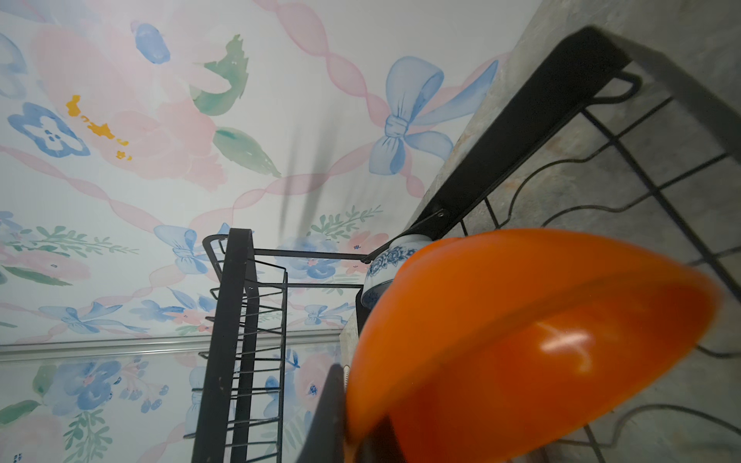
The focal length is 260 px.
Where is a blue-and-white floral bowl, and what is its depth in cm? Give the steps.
Position in the image: (389, 261)
Endpoints: (361, 297), (417, 234)
Apparent size = √((417 − 361)² + (297 − 234)²) = 84 px
Actual size ≈ 8.0 cm
Depth = focal length × actual size / apparent size = 260 × 8.0 / 84 = 24.8 cm
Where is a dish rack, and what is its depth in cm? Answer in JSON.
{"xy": [590, 56], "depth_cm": 13.9}
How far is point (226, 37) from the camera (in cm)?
23.4
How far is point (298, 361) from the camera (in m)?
0.797
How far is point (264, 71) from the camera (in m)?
0.258
